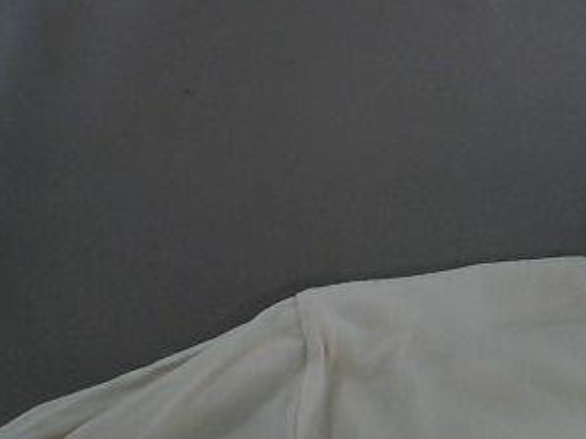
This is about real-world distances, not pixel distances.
How long would a straight line from point (92,250) to point (157,430) be?
3.2 inches.

Distance of point (321,22) relative to point (217,207)?
4.3 inches.

need distance point (151,223) to point (356,186)
3.3 inches.

